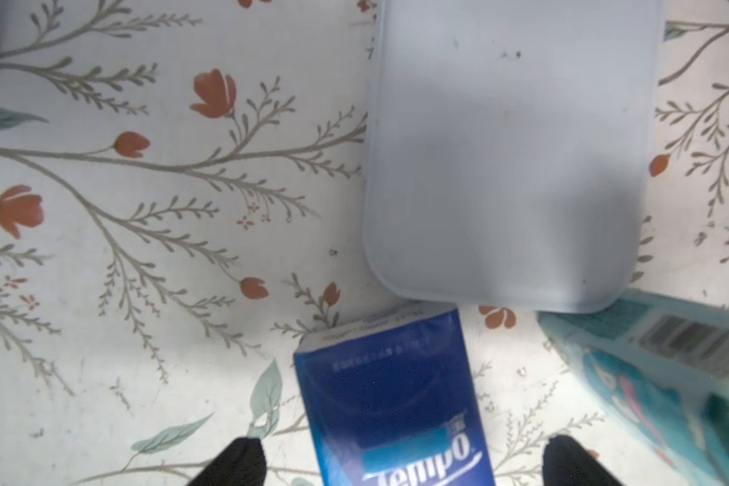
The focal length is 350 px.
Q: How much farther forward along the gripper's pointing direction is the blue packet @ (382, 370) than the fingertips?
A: About 1.6 centimetres
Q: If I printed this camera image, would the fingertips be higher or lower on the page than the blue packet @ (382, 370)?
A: Lower
